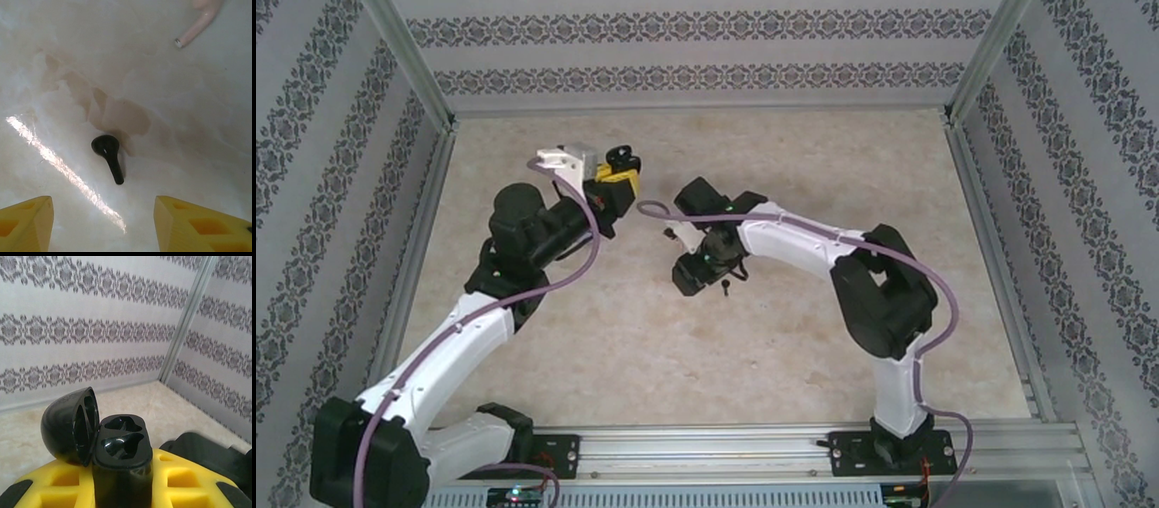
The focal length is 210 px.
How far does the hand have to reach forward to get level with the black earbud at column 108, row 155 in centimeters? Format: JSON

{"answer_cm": 3}

